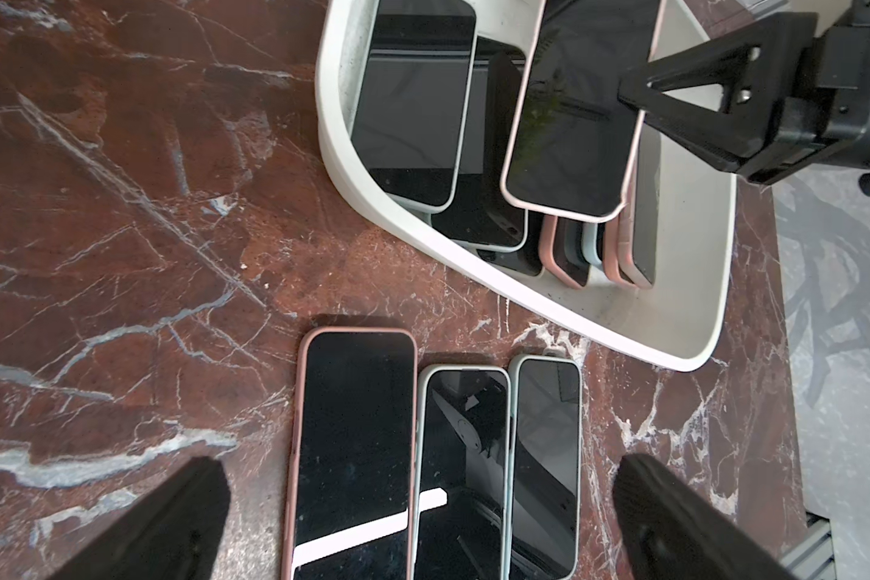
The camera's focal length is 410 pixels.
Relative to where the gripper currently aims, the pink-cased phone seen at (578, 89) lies 98 millimetres to the right and 54 millimetres up.
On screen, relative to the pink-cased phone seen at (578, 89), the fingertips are lower.
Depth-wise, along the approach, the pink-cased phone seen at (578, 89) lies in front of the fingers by 202 millimetres.
